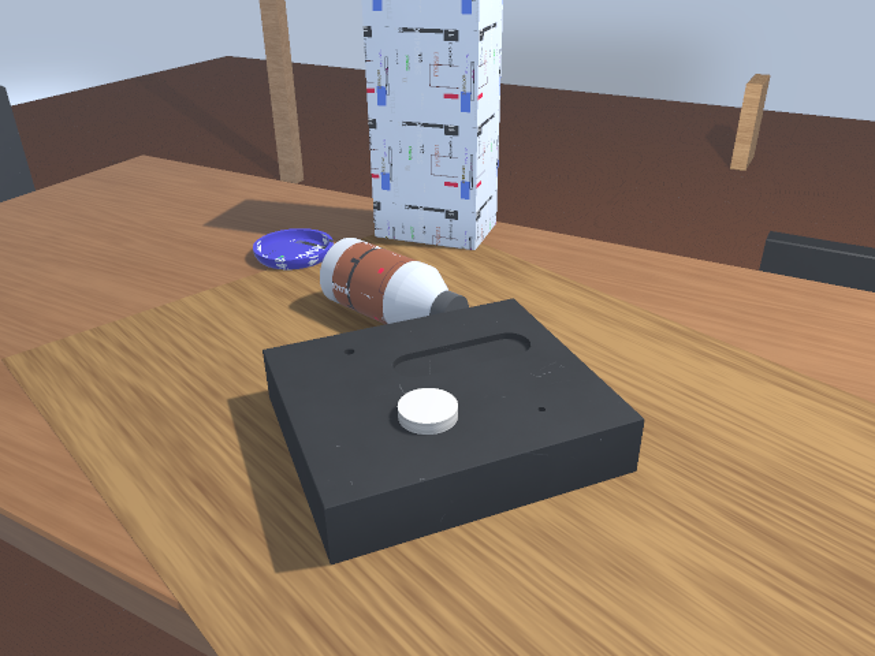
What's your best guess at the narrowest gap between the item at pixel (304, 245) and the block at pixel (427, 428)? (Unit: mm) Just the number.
192
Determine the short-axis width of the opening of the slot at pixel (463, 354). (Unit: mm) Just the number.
28
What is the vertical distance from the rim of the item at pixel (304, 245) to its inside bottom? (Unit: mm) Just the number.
9
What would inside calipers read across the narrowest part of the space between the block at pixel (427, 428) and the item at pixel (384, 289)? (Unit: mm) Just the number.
4
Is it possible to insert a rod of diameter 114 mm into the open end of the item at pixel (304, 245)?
No
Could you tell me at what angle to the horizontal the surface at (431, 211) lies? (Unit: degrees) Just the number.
90
